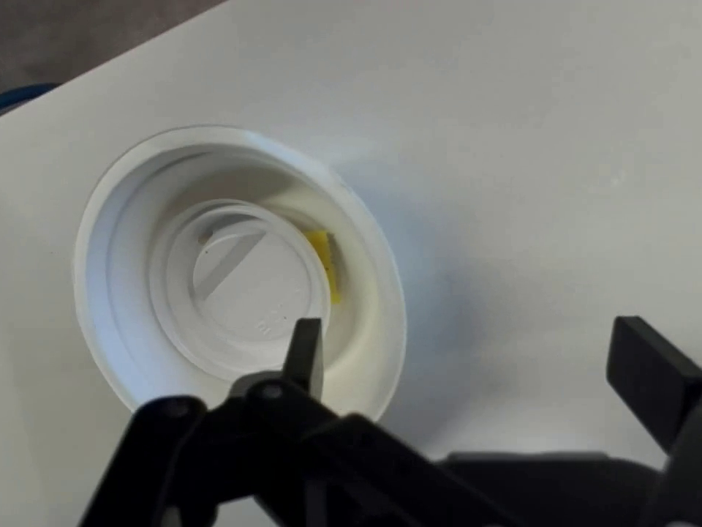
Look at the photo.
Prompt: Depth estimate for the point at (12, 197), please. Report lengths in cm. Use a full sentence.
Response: From where the picture was taken, the point at (12, 197) is about 31.9 cm away.

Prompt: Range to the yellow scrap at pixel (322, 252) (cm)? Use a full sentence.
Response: The distance from the camera to the yellow scrap at pixel (322, 252) is 26.5 cm.

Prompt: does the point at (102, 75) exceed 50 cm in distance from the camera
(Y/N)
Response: N

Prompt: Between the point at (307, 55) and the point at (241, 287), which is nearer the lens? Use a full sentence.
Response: The nearer to the camera, of the point at (241, 287) and the point at (307, 55), is the point at (307, 55).

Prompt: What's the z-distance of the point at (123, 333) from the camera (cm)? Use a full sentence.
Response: The point at (123, 333) has a depth from the camera of 26.5 cm.

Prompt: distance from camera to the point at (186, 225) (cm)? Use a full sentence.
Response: From the lens, the point at (186, 225) is about 27.5 cm away.

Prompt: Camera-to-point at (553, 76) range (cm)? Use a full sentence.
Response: The point at (553, 76) appears at a camera distance of 21.5 cm.

